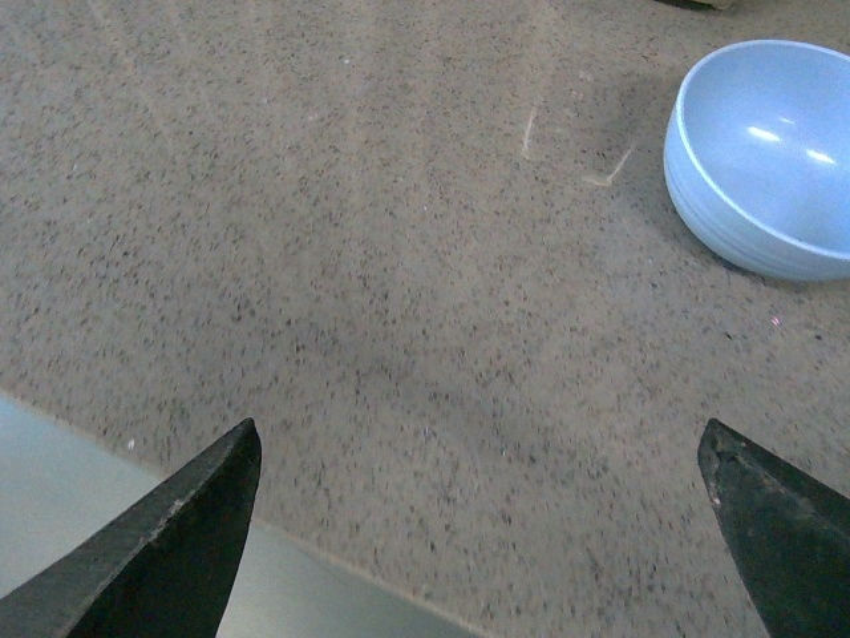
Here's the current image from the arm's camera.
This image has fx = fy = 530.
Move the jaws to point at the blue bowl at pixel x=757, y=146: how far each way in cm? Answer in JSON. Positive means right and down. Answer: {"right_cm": 18, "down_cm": -1}
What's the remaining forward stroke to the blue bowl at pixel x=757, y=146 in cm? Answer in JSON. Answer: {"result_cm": 24}
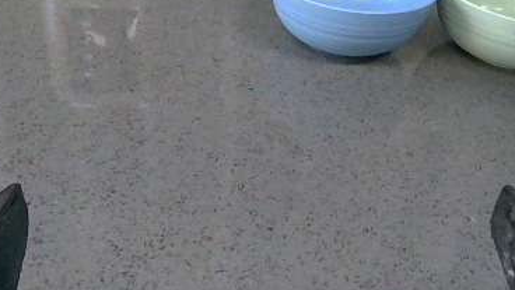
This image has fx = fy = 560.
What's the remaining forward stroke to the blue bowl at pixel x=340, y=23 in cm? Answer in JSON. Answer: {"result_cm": 29}
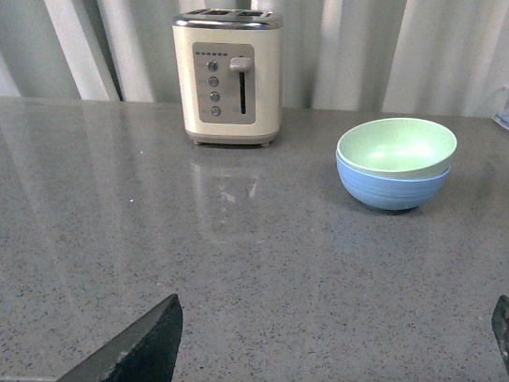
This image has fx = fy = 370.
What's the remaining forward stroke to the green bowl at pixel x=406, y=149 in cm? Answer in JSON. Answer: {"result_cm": 39}
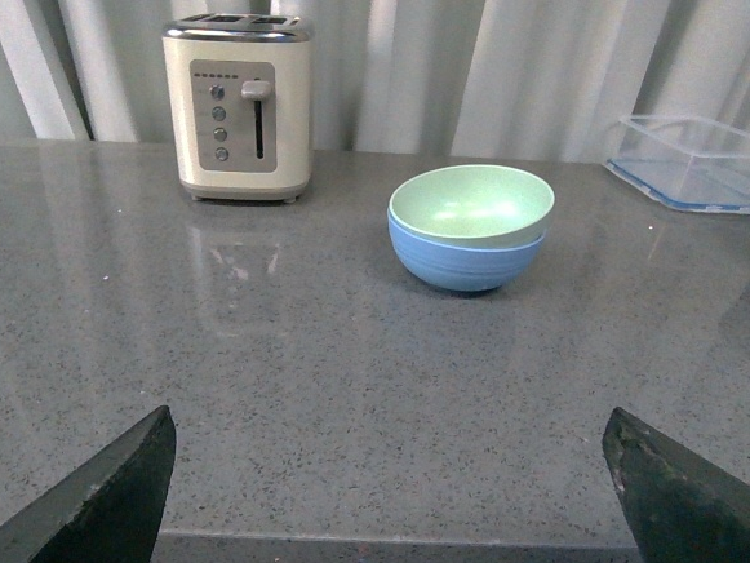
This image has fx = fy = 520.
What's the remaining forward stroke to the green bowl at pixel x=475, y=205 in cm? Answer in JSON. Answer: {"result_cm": 40}
